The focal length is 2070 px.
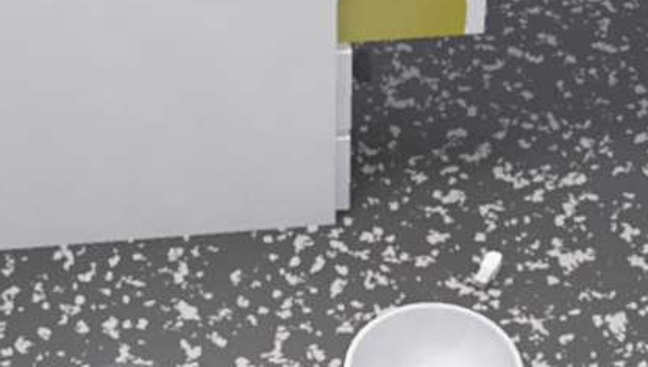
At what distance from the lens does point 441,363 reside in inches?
56.59

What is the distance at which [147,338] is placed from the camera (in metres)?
1.459

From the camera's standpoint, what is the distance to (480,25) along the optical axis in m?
1.414

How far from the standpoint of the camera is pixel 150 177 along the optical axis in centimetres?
147.7

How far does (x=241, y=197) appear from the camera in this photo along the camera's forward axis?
1503 millimetres

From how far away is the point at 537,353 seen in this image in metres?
1.451

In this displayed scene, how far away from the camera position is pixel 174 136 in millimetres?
1450

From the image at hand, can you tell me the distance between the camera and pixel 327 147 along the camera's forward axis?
1.474 metres
